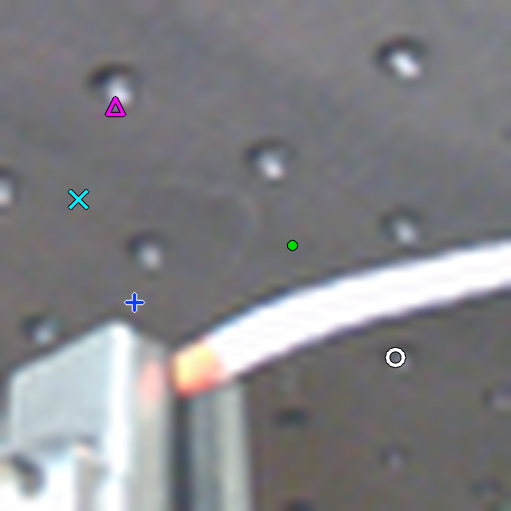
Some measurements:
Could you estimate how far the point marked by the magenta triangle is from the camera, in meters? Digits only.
0.15
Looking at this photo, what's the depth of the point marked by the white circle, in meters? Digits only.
0.20
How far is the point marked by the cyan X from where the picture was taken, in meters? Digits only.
0.16
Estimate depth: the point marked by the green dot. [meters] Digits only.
0.18
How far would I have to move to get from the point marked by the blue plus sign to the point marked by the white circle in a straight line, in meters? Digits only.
0.05
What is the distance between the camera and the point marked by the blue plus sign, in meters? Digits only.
0.18
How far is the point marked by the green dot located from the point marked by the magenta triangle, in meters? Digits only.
0.04
